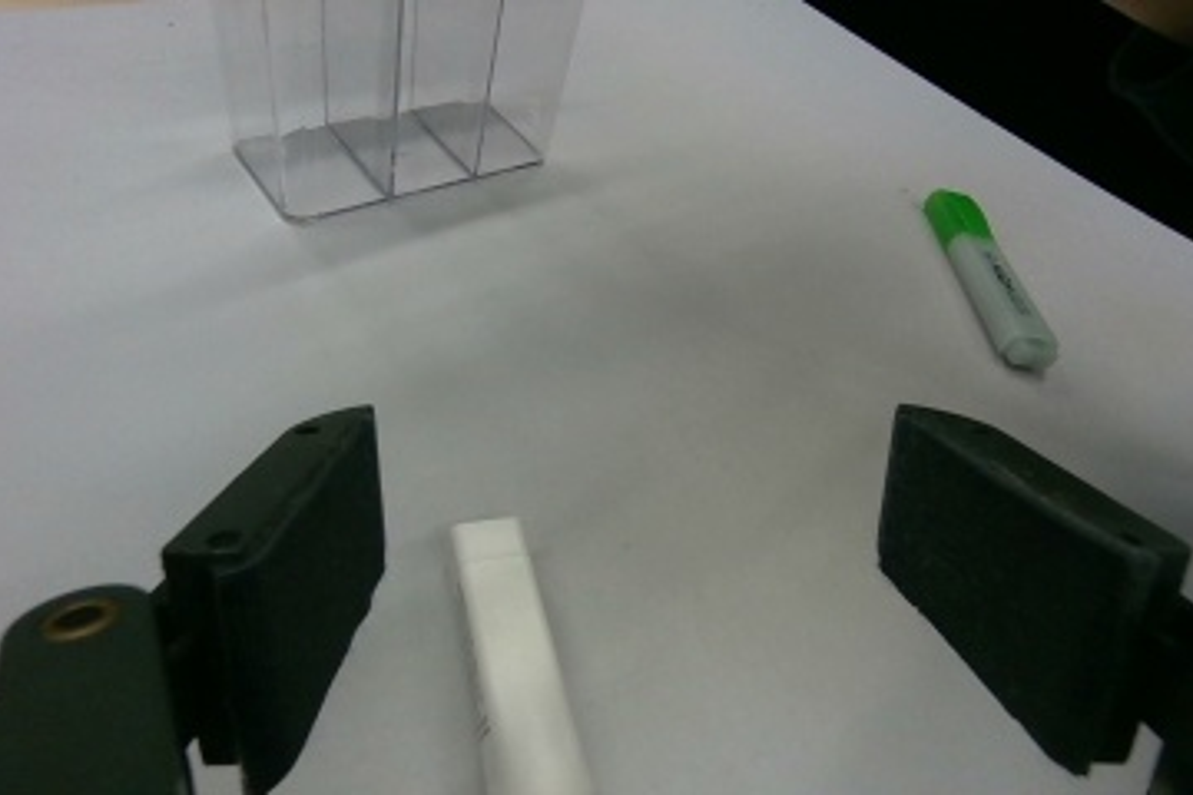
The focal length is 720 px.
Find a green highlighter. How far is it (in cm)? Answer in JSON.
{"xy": [1022, 339], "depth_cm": 31.6}
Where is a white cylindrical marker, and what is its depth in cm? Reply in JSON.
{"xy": [535, 753], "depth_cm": 15.7}
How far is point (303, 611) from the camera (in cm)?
7.4
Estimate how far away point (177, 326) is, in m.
0.23
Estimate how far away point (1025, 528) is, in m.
0.07
